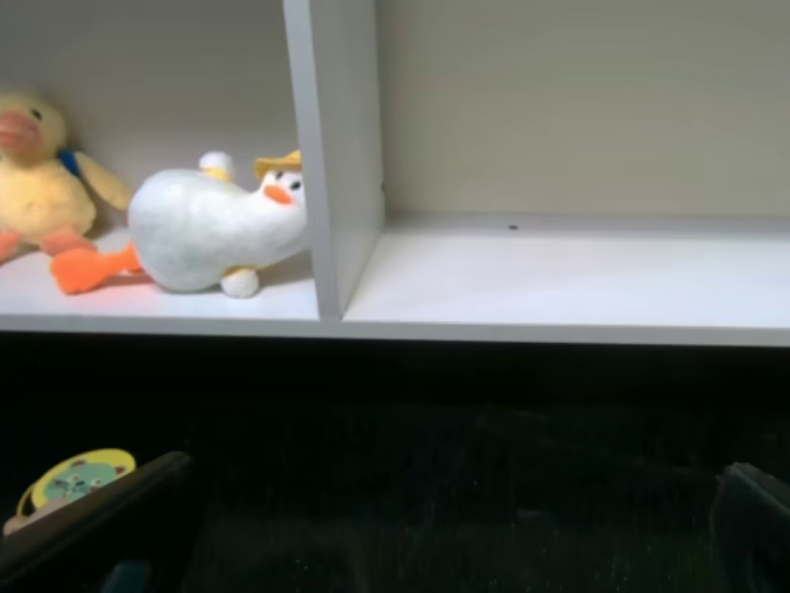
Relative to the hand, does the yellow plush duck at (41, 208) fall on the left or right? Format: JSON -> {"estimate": "left"}
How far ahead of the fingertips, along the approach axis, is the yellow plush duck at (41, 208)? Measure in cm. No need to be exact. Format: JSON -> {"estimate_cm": 29}
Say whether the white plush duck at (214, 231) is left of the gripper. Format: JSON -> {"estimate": true}
